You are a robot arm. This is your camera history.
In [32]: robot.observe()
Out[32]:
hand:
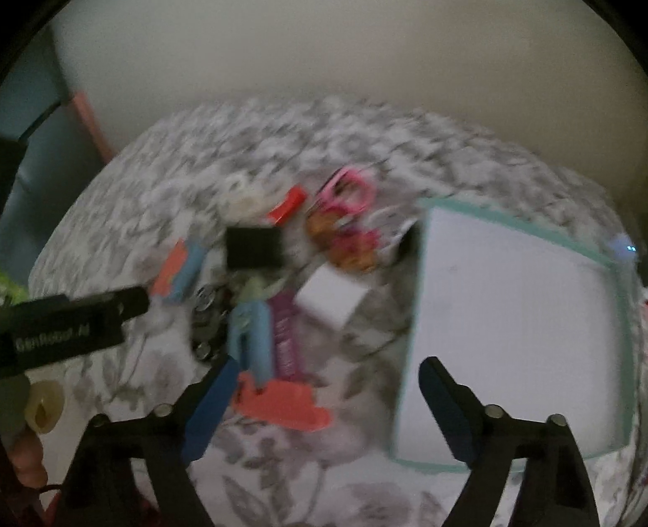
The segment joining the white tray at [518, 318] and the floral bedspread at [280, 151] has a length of 36.3 centimetres.
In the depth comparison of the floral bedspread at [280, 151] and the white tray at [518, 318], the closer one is the white tray.
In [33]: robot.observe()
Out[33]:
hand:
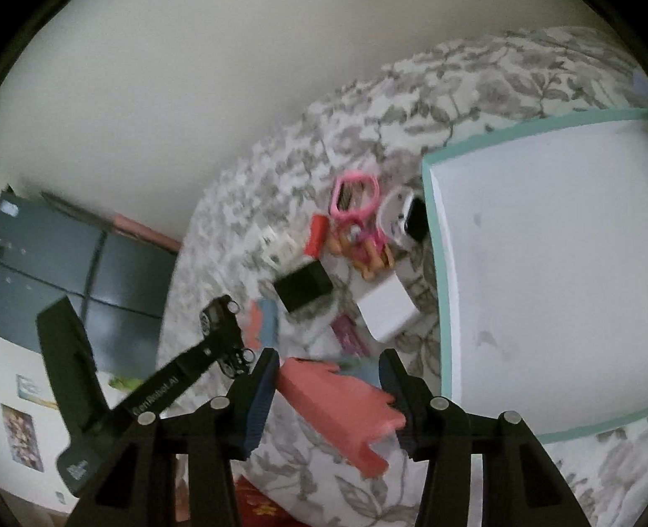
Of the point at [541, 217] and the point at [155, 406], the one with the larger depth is the point at [541, 217].
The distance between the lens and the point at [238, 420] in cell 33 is 6.8 centimetres.
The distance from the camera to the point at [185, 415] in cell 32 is 6.3 centimetres.
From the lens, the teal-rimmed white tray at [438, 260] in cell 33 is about 17.5 centimetres away.
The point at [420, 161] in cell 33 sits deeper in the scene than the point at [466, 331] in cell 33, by 8.4 centimetres.
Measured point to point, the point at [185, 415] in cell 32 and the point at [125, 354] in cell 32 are 21.5 centimetres apart.
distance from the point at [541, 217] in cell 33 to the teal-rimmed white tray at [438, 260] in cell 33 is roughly 9.9 centimetres
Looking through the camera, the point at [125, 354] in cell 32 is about 19.6 centimetres away.
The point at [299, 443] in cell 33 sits 22.8 centimetres from the camera.
